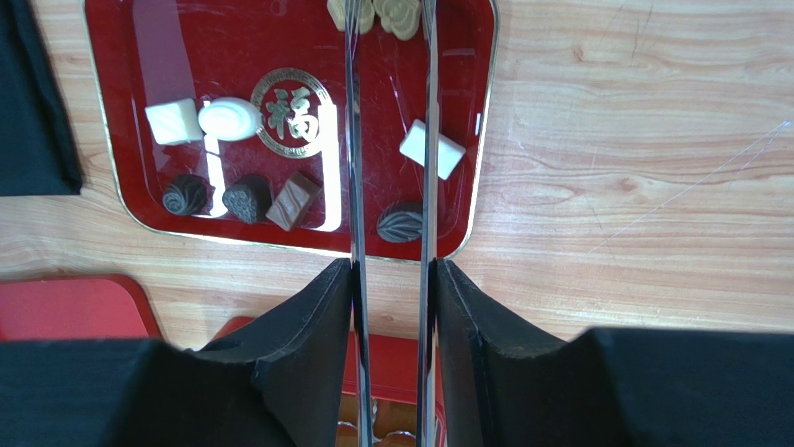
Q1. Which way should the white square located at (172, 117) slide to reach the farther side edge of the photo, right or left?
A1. right

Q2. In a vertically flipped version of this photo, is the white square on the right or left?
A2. left

